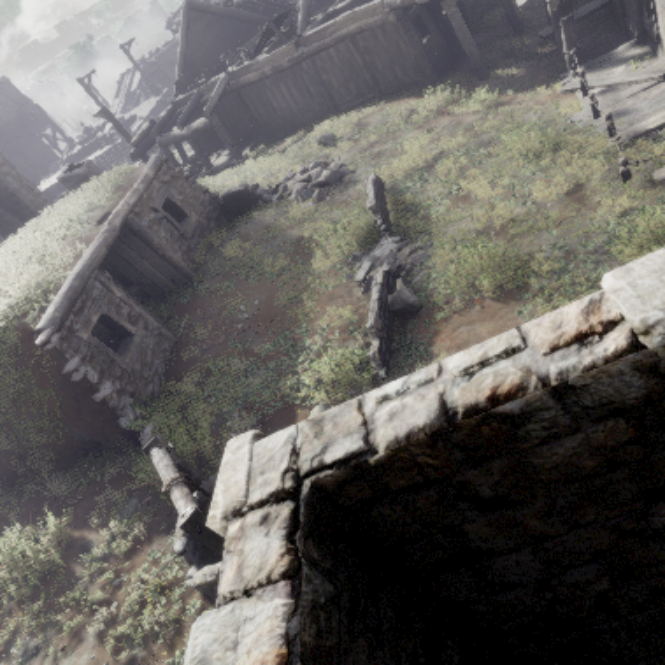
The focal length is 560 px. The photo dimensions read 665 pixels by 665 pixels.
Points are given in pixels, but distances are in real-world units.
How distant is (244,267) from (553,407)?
45.6 feet

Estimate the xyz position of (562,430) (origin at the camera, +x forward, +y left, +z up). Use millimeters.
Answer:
(2517, -1054, -445)

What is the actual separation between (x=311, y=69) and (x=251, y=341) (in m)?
15.5

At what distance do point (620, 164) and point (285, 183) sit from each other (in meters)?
10.6

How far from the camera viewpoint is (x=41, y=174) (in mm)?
59886

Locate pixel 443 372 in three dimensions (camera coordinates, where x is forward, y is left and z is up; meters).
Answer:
(2.66, -0.53, -0.19)

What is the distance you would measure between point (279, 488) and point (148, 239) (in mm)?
13760

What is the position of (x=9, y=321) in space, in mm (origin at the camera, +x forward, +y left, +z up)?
(11585, 6334, 240)

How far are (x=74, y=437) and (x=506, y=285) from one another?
9.33 m

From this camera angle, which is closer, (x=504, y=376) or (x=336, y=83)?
(x=504, y=376)

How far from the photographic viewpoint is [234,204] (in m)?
18.7

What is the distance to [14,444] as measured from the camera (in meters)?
12.2

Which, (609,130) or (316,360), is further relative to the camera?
(609,130)

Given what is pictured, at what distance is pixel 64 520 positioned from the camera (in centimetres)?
1088

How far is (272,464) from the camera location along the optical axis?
2885 mm

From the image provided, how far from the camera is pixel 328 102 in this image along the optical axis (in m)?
24.4

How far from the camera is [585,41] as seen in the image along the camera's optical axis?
20.2 meters

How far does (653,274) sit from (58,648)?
10.3m

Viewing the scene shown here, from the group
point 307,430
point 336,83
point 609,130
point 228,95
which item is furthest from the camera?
point 228,95

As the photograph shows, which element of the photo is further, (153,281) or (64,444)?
(153,281)

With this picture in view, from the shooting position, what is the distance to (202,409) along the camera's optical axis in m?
11.6

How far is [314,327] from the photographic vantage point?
1286cm

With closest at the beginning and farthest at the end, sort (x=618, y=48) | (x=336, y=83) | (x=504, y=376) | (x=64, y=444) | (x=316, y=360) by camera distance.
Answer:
(x=504, y=376) → (x=316, y=360) → (x=64, y=444) → (x=618, y=48) → (x=336, y=83)
